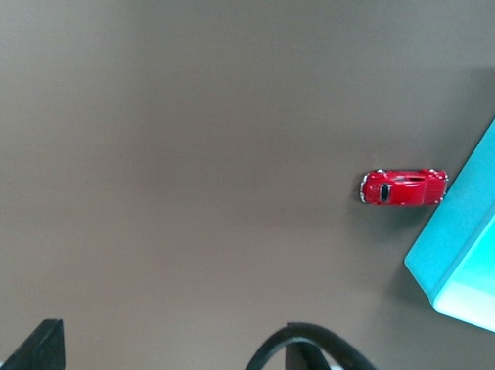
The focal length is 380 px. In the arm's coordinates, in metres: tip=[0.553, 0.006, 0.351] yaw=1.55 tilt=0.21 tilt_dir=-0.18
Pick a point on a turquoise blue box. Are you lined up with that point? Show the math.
Turquoise blue box: pixel (460, 259)
Spot straight below the gripper: (199, 158)
Gap right in the picture ≈ 0.286 m
Gap up in the picture ≈ -0.094 m
Picture right, in the arm's axes = (cos(yaw), sin(yaw)) = (cos(1.55), sin(1.55)) = (0.021, 1.000)
Picture up, in the arm's axes = (-sin(yaw), cos(yaw)) = (-1.000, 0.021)
Move = gap right × picture right + gap up × picture up = 0.286 × (0.021, 1.000) + (-0.094) × (-1.000, 0.021) = (0.100, 0.284) m
New position = tip + move = (0.553, 0.006) + (0.100, 0.284) = (0.653, 0.290) m
Distance to move = √(0.100² + 0.284²) = 0.301 m
Lined up (within 0.02 m)? 0.301 ≥ 0.02, so no
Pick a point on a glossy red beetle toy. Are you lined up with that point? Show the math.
Glossy red beetle toy: pixel (423, 185)
Spot straight below the gripper: (199, 158)
Gap right in the picture ≈ 0.266 m
Gap up in the picture ≈ -0.028 m
Picture right, in the arm's axes = (cos(yaw), sin(yaw)) = (cos(1.55), sin(1.55)) = (0.021, 1.000)
Picture up, in the arm's axes = (-sin(yaw), cos(yaw)) = (-1.000, 0.021)
Move = gap right × picture right + gap up × picture up = 0.266 × (0.021, 1.000) + (-0.028) × (-1.000, 0.021) = (0.034, 0.265) m
New position = tip + move = (0.553, 0.006) + (0.034, 0.265) = (0.587, 0.271) m
Distance to move = √(0.034² + 0.265²) = 0.267 m
Lined up (within 0.02 m)? 0.267 ≥ 0.02, so no
